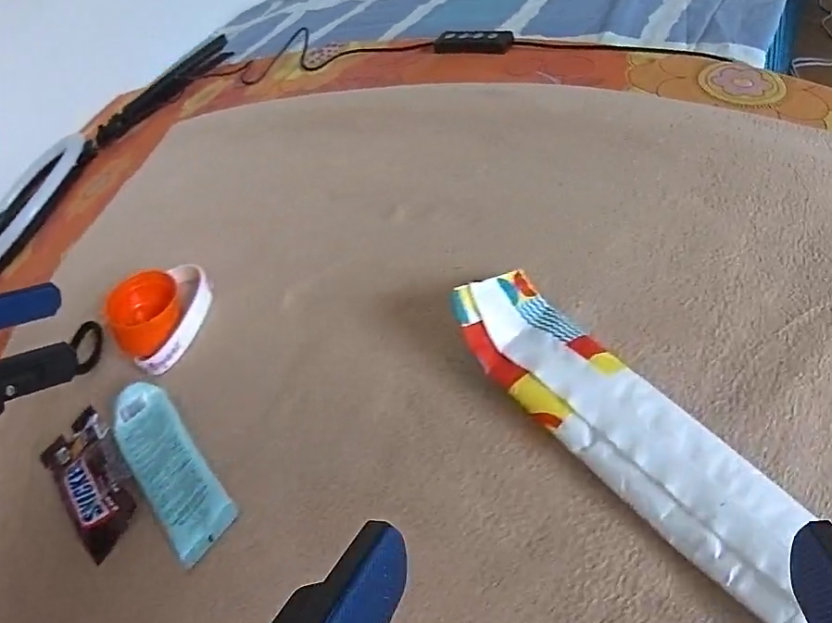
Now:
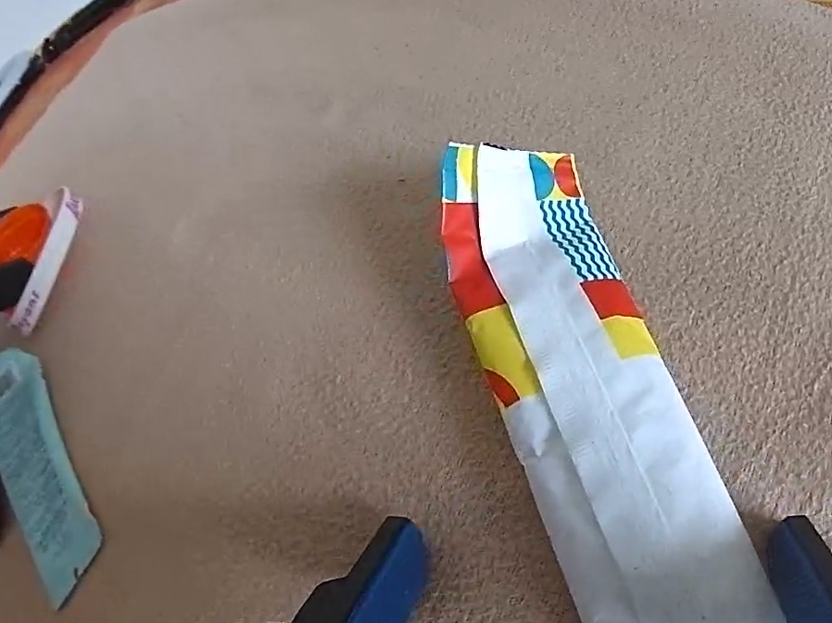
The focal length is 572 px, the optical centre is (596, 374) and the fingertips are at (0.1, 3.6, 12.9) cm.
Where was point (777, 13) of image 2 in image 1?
[717, 127]
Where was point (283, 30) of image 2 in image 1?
[342, 147]
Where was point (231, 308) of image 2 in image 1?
[337, 356]
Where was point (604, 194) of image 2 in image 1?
[594, 273]
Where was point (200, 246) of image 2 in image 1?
[306, 312]
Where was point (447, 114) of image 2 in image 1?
[486, 219]
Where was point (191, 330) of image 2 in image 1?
[303, 370]
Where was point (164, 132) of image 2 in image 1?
[253, 224]
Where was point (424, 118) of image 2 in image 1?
[470, 222]
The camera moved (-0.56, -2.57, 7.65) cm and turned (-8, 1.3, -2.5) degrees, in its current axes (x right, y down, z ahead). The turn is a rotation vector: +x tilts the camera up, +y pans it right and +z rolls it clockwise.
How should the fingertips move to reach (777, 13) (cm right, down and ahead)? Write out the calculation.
Same point in image 1: (717, 127)
Lens distortion: too large to triangulate
Estimated depth: about 18.5 cm
Right of the camera: about 7.2 cm
Down from the camera: about -14.3 cm
Offset = (right, down, depth) - fingertips = (7.2, -14.3, 18.5) - (0.1, 3.6, 12.9) = (7.1, -17.9, 5.6) cm
Between the fingers? no
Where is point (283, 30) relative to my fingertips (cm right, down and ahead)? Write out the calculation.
Same point in image 1: (342, 147)
Lens distortion: too large to triangulate
Estimated depth: about 20.6 cm
Right of the camera: about -15.0 cm
Down from the camera: about -16.5 cm
Offset = (right, down, depth) - fingertips = (-15.0, -16.5, 20.6) - (0.1, 3.6, 12.9) = (-15.1, -20.1, 7.7) cm
Between the fingers? no
